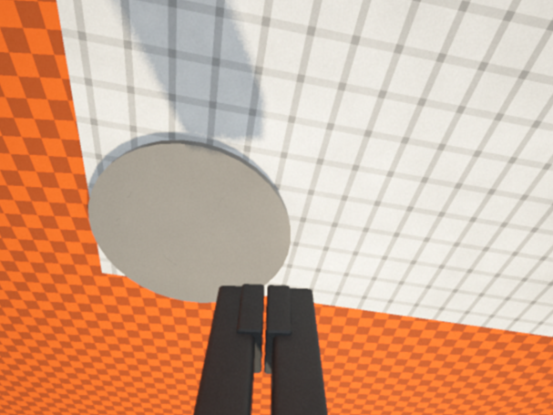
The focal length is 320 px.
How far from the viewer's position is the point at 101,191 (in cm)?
14.6

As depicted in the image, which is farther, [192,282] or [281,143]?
[192,282]

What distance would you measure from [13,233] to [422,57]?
0.680 feet

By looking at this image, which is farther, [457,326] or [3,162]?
[457,326]

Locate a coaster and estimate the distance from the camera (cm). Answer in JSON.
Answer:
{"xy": [189, 220], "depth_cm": 15.4}

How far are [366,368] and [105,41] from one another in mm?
244

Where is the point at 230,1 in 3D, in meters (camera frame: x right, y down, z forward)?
(-0.016, -0.069, 0.108)

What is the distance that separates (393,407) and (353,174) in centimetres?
22.1

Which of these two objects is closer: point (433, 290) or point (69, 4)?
point (69, 4)

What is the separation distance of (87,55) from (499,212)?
187mm

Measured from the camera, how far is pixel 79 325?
8.24 inches

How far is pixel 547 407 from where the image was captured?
25.8cm

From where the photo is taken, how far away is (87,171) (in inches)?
5.70

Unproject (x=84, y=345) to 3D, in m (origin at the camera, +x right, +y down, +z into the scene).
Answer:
(-0.133, 0.095, 0.222)

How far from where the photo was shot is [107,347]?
22.3cm

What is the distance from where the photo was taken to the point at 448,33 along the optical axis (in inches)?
4.43

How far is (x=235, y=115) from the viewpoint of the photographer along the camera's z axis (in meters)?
0.129

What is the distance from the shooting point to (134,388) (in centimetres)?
25.4
